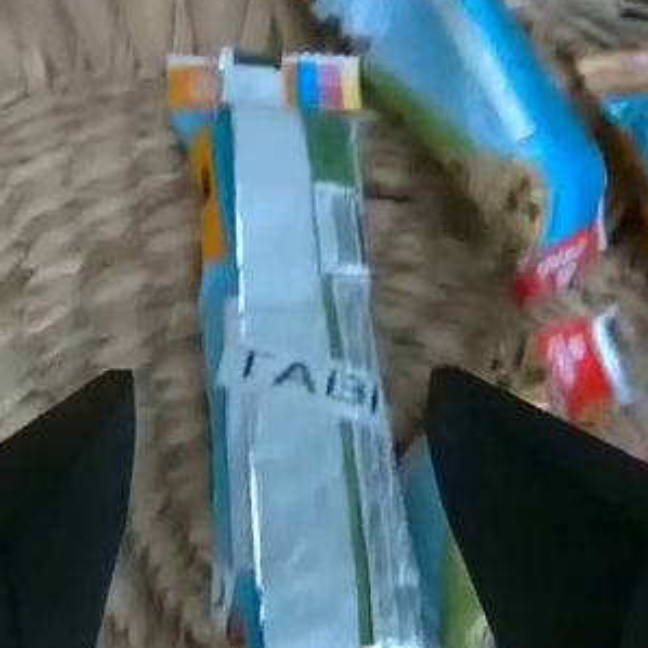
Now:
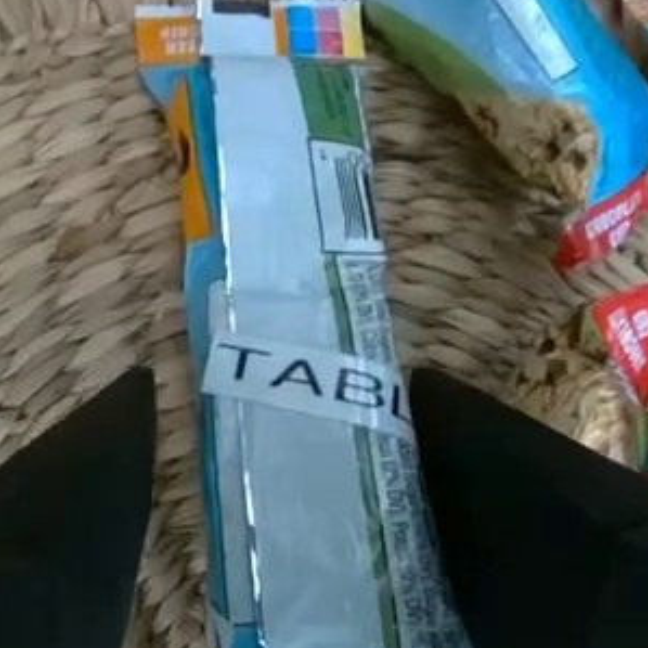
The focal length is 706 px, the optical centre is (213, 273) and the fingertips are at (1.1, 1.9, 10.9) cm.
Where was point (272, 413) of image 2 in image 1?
[273, 406]
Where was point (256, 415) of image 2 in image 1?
[260, 407]
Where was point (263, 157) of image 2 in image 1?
[273, 192]
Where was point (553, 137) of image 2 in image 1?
[513, 190]
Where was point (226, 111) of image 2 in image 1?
[243, 153]
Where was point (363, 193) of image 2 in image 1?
[354, 227]
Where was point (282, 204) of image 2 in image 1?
[288, 233]
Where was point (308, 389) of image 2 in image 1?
[304, 386]
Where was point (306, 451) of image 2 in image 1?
[300, 438]
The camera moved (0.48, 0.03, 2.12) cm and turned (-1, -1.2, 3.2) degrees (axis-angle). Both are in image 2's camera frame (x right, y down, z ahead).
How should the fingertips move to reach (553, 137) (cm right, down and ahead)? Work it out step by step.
Match in image 1: (513, 190)
Lens distortion: small
Without the rotation = (513, 190) rotated by (1, 1.2, -3.2) degrees = (526, 159)
Parallax in x = 526 - 553 = -27 px
Pixels from centre = 526 - 213 = 313 px
Depth = (focal length × move right - pixels from centre × move ahead) / parallax = (706 × 0.48 - 313 × 2.12) / (-27) = (338.88 - 663.56) / (-27) = -324.68 / (-27) = 12.0 cm
Right of the camera = (x - centre x) × depth / focal length = (553 - 213) × 12.0 / 706 = 5.8 cm
Down from the camera = (y - centre y) × depth / focal length = (137 - 273) × 12.0 / 706 = -2.3 cm
Offset = (right, down, depth) - fingertips = (5.8, -2.3, 12.0) - (1.1, 1.9, 10.9) = (4.7, -4.2, 1.1) cm
Would the fingertips close on that exact spot? no
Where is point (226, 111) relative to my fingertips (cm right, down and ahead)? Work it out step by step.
Match in image 1: (243, 153)
Lens distortion: small
Without the rotation = (243, 153) rotated by (1, 1.2, -3.2) degrees = (251, 138)
Parallax in y = 138 - 111 = 27 px
Pixels from centre = 138 - 273 = -135 px
Depth = (focal length × move down - pixels from centre × move ahead) / parallax = (706 × 0.03 - (-135) × 2.12) / 27 = (21.18 - (-286.2)) / 27 = 307.38 / 27 = 11.4 cm
Right of the camera = (x - centre x) × depth / focal length = (226 - 213) × 11.4 / 706 = 0.2 cm
Down from the camera = (y - centre y) × depth / focal length = (111 - 273) × 11.4 / 706 = -2.6 cm
Offset = (right, down, depth) - fingertips = (0.2, -2.6, 11.4) - (1.1, 1.9, 10.9) = (-0.9, -4.5, 0.5) cm
Would the fingertips close on that exact spot? no
